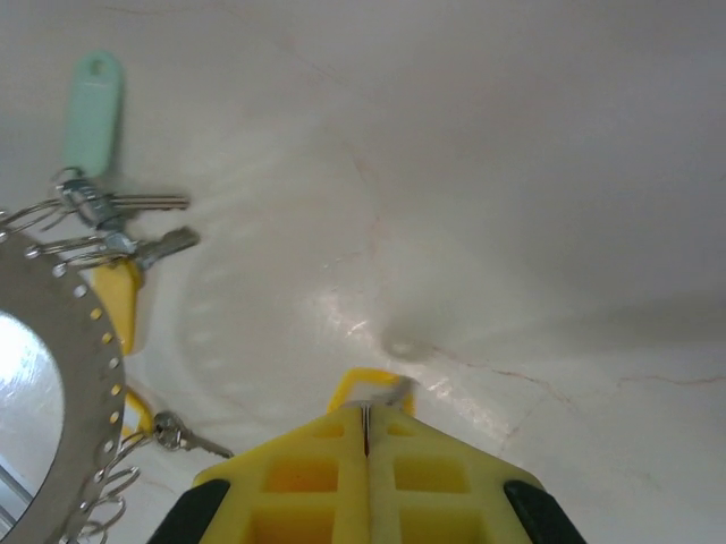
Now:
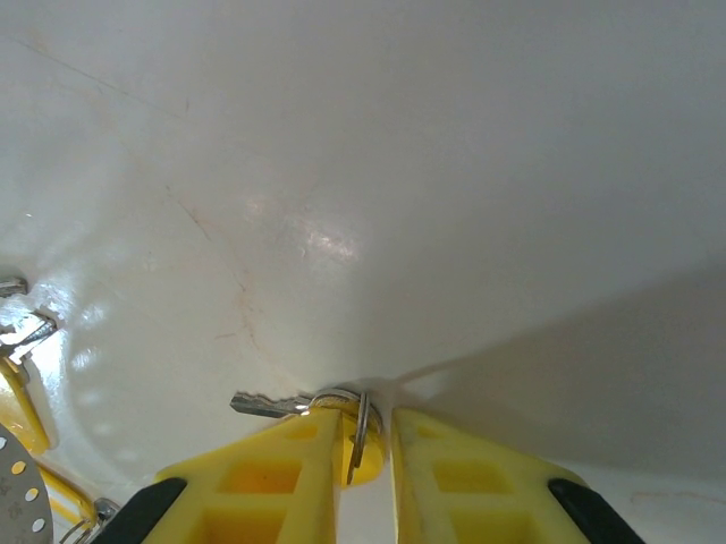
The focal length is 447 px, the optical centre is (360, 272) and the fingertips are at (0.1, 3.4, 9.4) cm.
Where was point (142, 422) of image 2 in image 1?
[243, 330]
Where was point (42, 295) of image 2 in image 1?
[200, 213]
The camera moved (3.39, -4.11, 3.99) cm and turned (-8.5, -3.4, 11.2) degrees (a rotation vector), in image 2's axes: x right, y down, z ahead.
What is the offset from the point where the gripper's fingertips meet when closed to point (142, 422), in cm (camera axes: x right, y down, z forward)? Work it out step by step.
Match in image 1: (243, 330)
Lens distortion: small
Corrected for the turn = (243, 330) rotated by (8.5, 3.4, -11.2) degrees = (279, 282)
Shift in y = 282 - 422 = -140 px
Pixels from centre = 282 - 272 = 10 px
Depth = (focal length × move down - pixels from centre × move ahead) / shift = (447 × (-4.11) - 10 × 3.99) / (-140) = (-1837.17 - 39.9) / (-140) = -1877.07 / (-140) = 13.4 cm
Right of the camera = (x - centre x) × depth / focal length = (142 - 360) × 13.4 / 447 = -6.5 cm
Down from the camera = (y - centre y) × depth / focal length = (422 - 272) × 13.4 / 447 = 4.5 cm
From the fingertips = (right, down, depth) - fingertips = (-6.5, 4.5, 13.4) - (0.1, 3.4, 9.4) = (-6.6, 1.1, 4.0) cm
Between the fingers? no
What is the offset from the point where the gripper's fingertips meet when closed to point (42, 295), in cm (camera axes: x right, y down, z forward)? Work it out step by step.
Match in image 1: (200, 213)
Lens distortion: small
Corrected for the turn = (200, 213) rotated by (8.5, 3.4, -11.2) degrees = (211, 176)
Shift in x = 211 - 42 = 169 px
Pixels from centre = 211 - 360 = -149 px
Depth = (focal length × move right - pixels from centre × move ahead) / shift = (447 × 3.39 - (-149) × 3.99) / 169 = (1515.33 - (-594.51)) / 169 = 2109.84 / 169 = 12.5 cm
Right of the camera = (x - centre x) × depth / focal length = (42 - 360) × 12.5 / 447 = -8.9 cm
Down from the camera = (y - centre y) × depth / focal length = (295 - 272) × 12.5 / 447 = 0.6 cm
From the fingertips = (right, down, depth) - fingertips = (-8.9, 0.6, 12.5) - (0.1, 3.4, 9.4) = (-9.0, -2.8, 3.1) cm
Between the fingers? no
